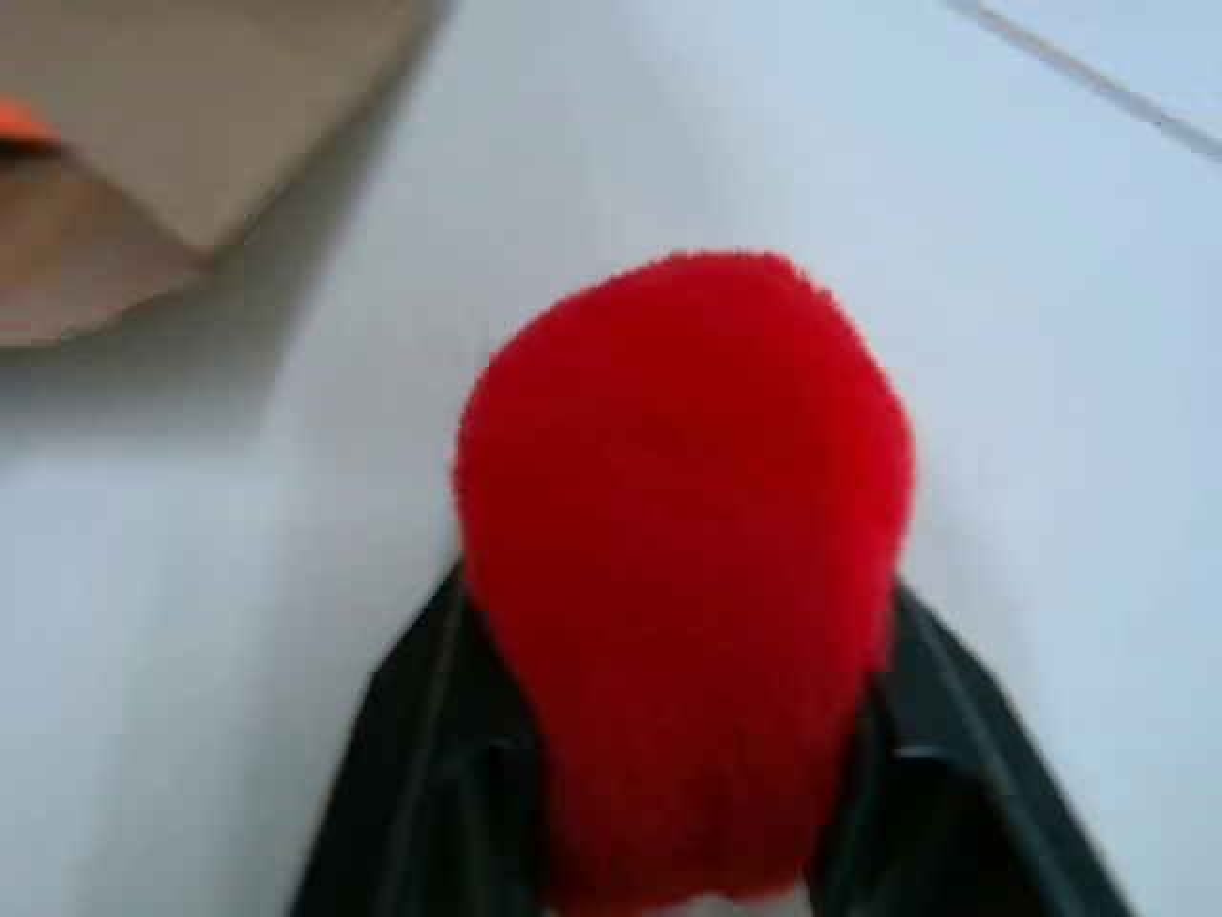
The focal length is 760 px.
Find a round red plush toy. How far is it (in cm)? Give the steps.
Pixel: (684, 463)
Endpoints: (482, 609), (897, 549)
Size in the image = sqrt((897 - 482)^2 + (609 - 549)^2) = 419 px
Physical size: about 3.6 cm
Distance = focal length * physical size / size in the image = 760 * 3.6 / 419 = 6.5 cm
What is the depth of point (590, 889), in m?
0.062
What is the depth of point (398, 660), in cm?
6.5
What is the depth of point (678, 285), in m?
0.071
